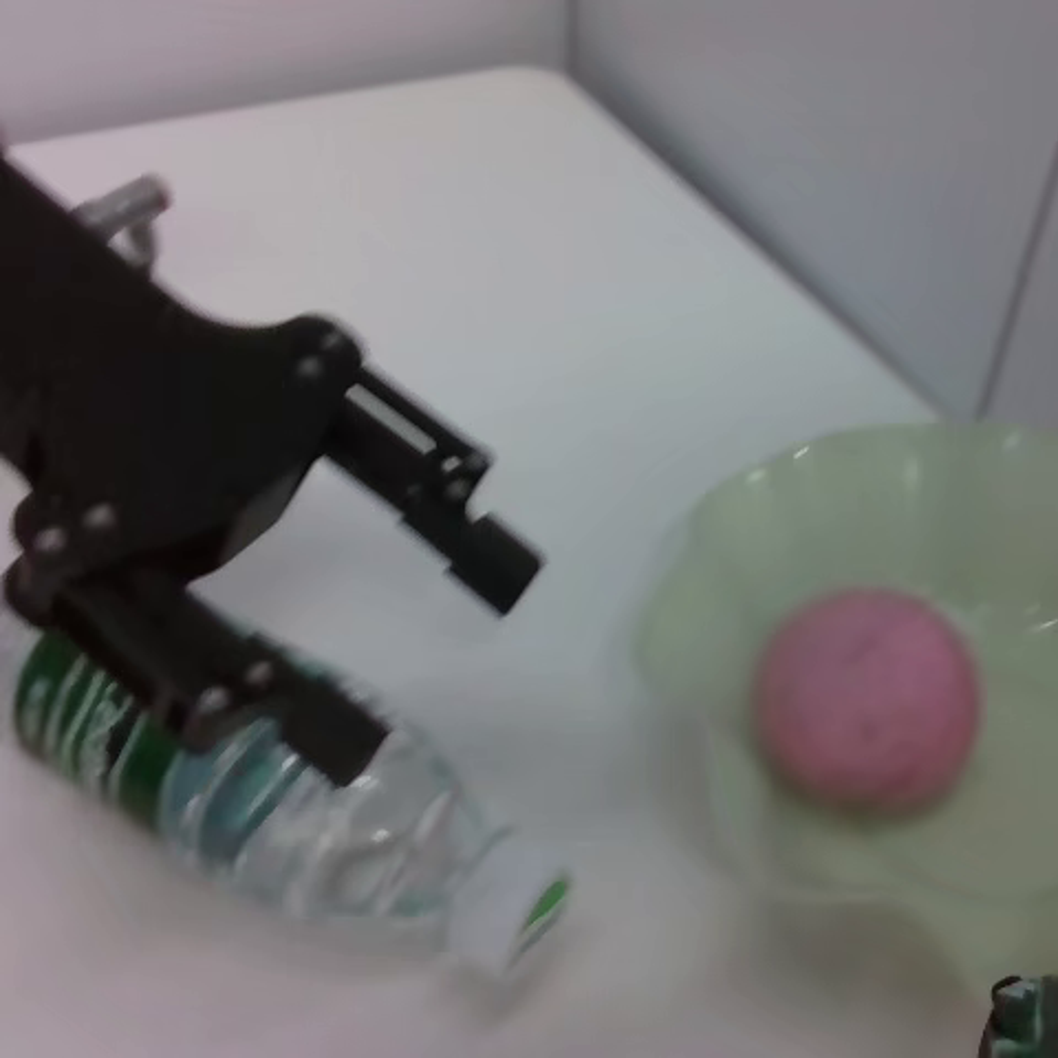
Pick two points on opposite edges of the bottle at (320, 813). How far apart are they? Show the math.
Real span ≈ 14.9 cm
Opposite edges: (17, 724), (569, 886)
Apparent span = √((569 − 17)² + (886 − 724)²) = 575 px
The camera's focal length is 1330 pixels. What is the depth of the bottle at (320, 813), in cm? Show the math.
Depth = focal length × real span ÷ apparent span = 1330 × 14.9 ÷ 575 = 34.5 cm
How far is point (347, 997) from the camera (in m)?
0.342
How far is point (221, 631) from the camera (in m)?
0.232
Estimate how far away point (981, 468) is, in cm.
44.5
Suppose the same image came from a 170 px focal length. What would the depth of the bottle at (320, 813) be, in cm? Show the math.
Depth = focal length × real span ÷ apparent span = 170 × 14.9 ÷ 575 = 4.4 cm
